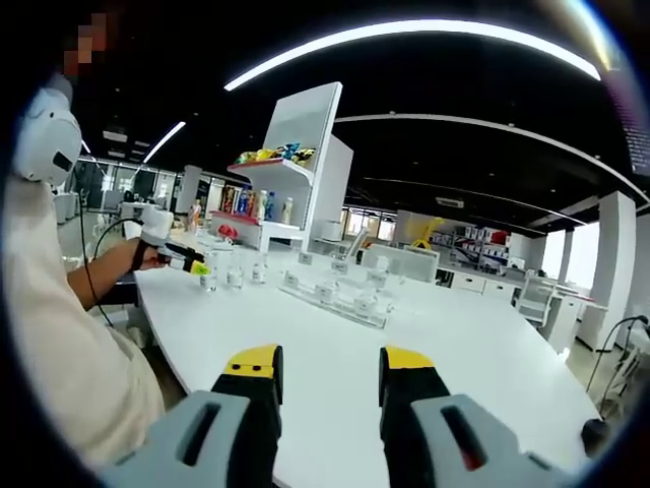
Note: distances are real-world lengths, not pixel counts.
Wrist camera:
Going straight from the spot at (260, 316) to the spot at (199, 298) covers 15 centimeters.
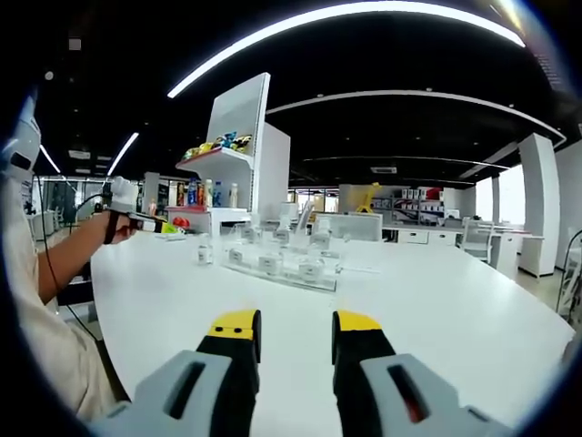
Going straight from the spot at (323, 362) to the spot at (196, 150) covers 157 centimeters.
